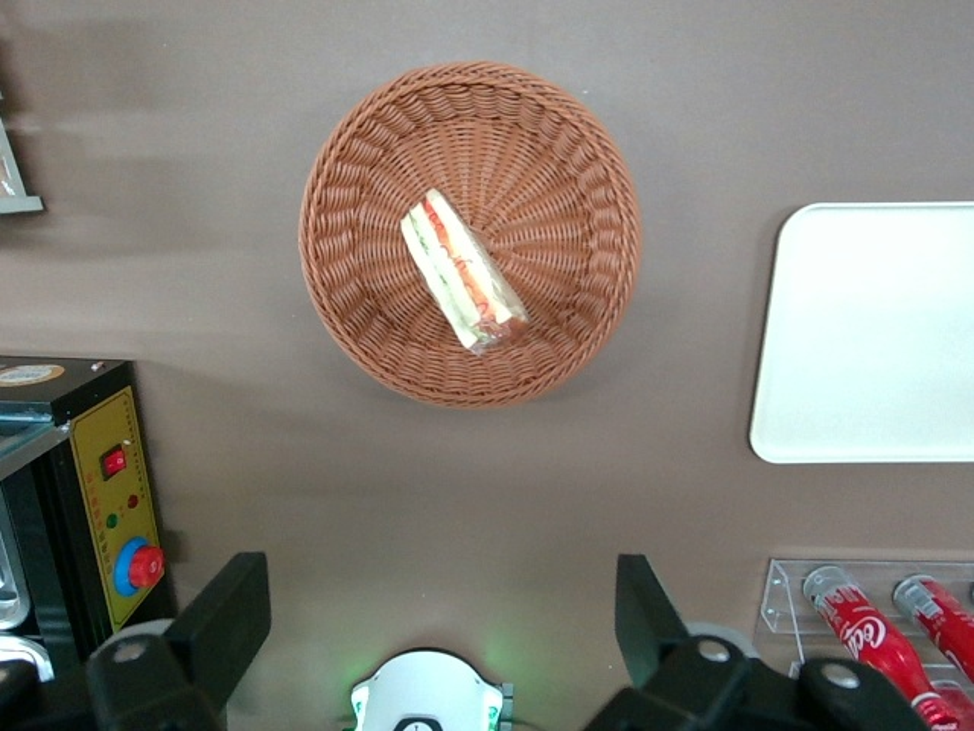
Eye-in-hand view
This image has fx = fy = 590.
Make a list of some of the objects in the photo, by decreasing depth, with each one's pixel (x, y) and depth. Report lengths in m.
clear plastic bin: [789, 632]; 0.707 m
red soda can: [927, 603]; 0.643 m
white rectangular tray: [868, 352]; 0.592 m
red soda can: [869, 637]; 0.583 m
black yellow machine: [82, 559]; 0.549 m
brown wicker basket: [544, 185]; 0.532 m
wrapped sandwich: [469, 288]; 0.472 m

